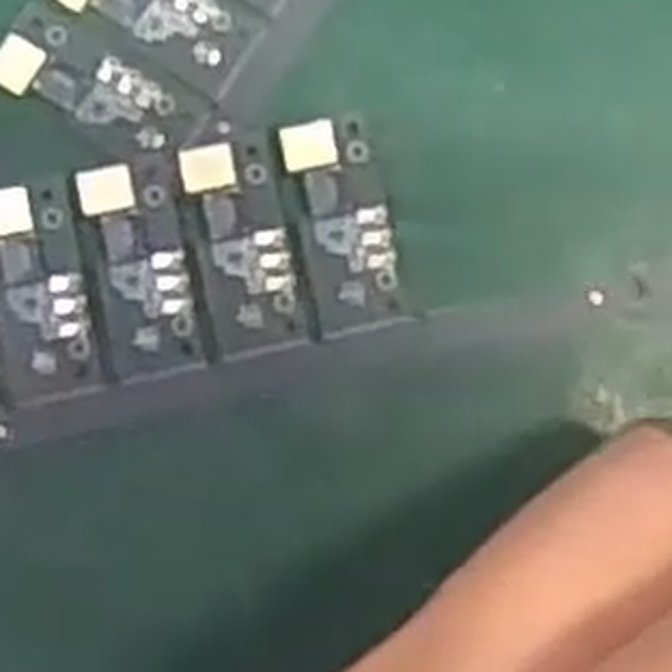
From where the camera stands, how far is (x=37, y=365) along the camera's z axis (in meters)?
0.20

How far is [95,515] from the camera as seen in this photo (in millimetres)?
198

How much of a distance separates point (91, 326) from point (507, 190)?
5.2cm

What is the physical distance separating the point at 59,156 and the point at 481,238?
0.05 meters

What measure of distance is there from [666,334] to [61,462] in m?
0.07

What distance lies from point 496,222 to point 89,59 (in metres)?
0.05

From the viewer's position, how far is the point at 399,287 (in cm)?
19.8

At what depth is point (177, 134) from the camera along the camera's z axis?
19.9 cm

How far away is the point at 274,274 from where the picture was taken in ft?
0.65

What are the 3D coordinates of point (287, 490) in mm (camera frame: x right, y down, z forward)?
(-6, 18, 198)

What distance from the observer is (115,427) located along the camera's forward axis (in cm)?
19.8

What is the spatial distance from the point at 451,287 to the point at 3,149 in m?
0.06

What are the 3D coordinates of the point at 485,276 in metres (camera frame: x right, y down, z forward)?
(0.018, -0.007, 0.199)

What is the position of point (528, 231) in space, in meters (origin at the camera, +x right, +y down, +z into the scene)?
(0.023, -0.012, 0.199)

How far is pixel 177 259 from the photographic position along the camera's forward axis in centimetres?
19.9

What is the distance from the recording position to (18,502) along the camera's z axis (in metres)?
0.20

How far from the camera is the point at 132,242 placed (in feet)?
0.65
